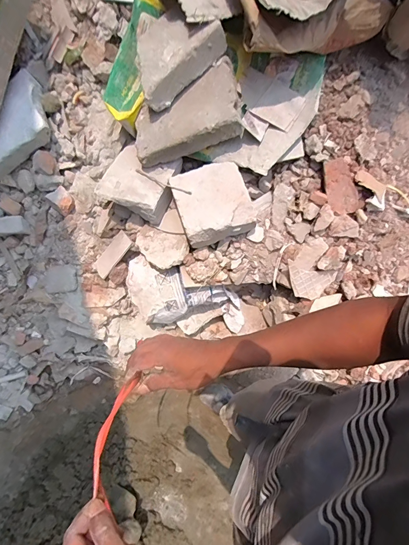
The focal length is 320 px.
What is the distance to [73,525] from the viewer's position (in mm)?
325

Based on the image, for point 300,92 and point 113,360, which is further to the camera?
point 113,360

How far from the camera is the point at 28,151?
1.01m

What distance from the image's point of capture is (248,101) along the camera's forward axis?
88.2 centimetres

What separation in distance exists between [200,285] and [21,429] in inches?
33.73

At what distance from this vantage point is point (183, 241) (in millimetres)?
963

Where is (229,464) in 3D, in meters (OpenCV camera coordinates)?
(0.095, 0.722, 1.199)

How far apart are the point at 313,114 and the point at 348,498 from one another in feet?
2.77

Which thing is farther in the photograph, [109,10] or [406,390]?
[109,10]

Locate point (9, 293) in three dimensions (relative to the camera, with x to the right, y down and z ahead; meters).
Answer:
(-0.693, 0.075, 1.133)

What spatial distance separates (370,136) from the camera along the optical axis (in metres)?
0.88

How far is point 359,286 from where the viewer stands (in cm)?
97.5

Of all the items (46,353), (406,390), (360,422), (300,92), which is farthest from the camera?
(46,353)

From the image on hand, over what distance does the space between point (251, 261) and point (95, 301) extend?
55.0 centimetres

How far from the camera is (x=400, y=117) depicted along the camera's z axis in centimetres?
89.8

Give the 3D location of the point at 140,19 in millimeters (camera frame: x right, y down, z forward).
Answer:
(-174, -686, 864)

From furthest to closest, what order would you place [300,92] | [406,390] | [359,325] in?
1. [300,92]
2. [359,325]
3. [406,390]

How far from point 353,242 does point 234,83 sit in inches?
21.59

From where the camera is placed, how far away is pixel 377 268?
0.96m

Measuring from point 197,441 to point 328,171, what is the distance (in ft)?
3.45

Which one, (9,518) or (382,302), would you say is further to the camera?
(9,518)

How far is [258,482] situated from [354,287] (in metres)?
0.67

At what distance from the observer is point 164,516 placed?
113.5 cm
